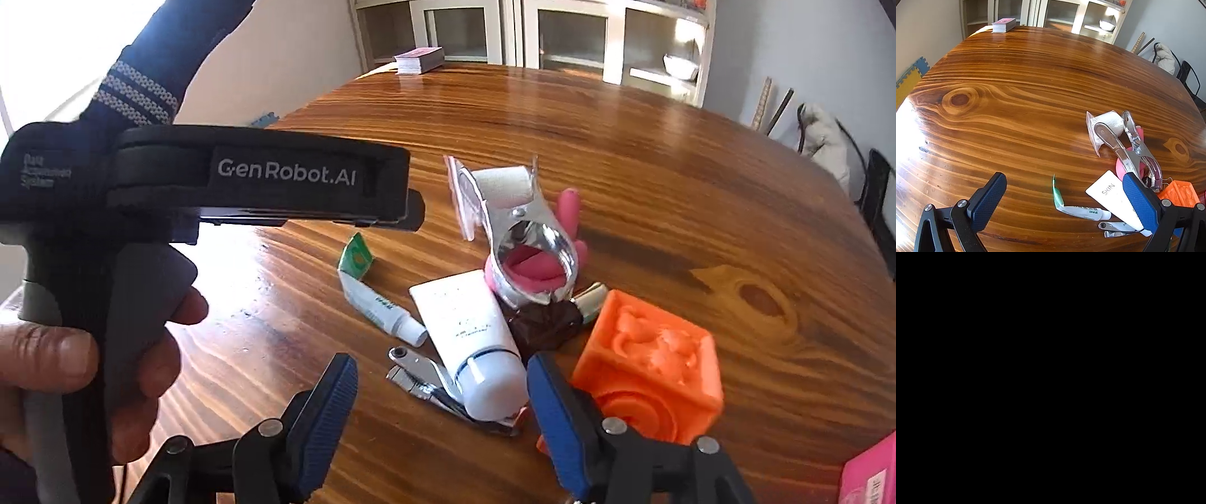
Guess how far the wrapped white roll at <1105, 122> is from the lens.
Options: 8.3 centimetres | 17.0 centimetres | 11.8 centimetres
17.0 centimetres
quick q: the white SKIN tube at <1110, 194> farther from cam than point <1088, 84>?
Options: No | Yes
No
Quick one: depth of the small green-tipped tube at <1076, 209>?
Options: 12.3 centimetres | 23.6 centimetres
12.3 centimetres
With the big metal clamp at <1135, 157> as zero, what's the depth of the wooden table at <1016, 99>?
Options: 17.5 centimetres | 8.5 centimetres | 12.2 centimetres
8.5 centimetres
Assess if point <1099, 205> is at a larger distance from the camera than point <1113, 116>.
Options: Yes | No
No
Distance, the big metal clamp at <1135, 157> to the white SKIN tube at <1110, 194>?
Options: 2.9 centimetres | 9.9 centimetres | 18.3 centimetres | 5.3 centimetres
5.3 centimetres
